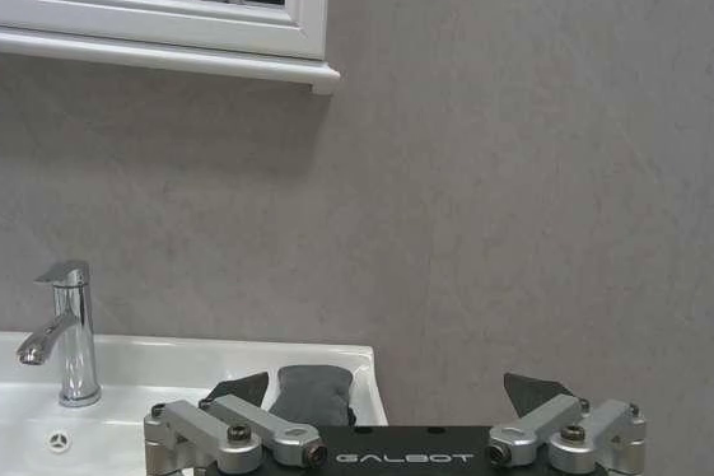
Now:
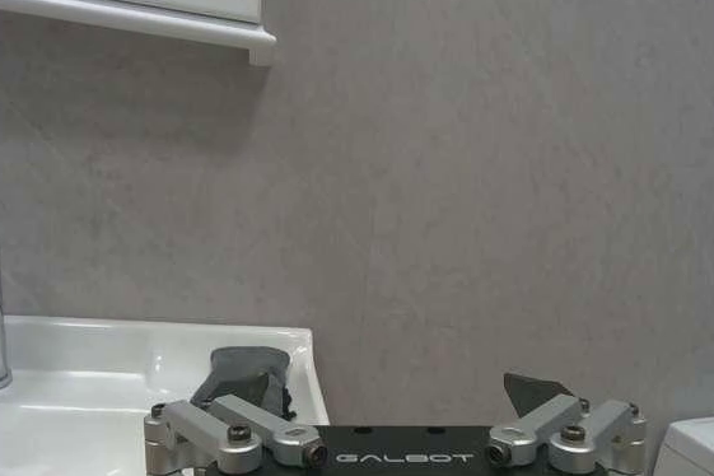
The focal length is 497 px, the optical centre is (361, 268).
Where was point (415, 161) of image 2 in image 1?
[474, 181]
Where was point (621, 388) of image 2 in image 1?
[687, 406]
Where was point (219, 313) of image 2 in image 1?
[285, 332]
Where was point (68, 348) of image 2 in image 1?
[148, 365]
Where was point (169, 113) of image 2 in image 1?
[238, 144]
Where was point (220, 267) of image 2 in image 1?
[286, 288]
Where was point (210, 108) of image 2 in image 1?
[275, 138]
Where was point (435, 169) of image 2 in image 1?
[495, 189]
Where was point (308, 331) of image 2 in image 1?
[369, 349]
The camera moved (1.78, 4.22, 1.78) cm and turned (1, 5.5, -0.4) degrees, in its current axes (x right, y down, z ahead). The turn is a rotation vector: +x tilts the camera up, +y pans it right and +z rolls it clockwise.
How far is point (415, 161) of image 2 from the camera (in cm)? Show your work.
Same point in image 1: (474, 181)
Lens distortion: small
Without the rotation = (474, 181) rotated by (-1, -5.5, 0.4) degrees = (425, 192)
Disparity in y = 192 − 161 = 31 px
Pixels from centre = 192 − 268 = -76 px
Depth = (focal length × move down − pixels from centre × move ahead) ÷ disparity = (497 × 4.22 − (-76) × 1.78) ÷ 31 = (2097.34 − (-135.28)) ÷ 31 = 2232.62 ÷ 31 = 72.0 cm
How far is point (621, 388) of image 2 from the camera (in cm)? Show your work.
Same point in image 1: (687, 406)
Lens distortion: small
Without the rotation = (687, 406) rotated by (-1, -5.5, 0.4) degrees = (623, 409)
Disparity in y = 409 − 388 = 21 px
Pixels from centre = 409 − 268 = 141 px
Depth = (focal length × move down − pixels from centre × move ahead) ÷ disparity = (497 × 4.22 − 141 × 1.78) ÷ 21 = (2097.34 − 250.98) ÷ 21 = 1846.36 ÷ 21 = 87.9 cm
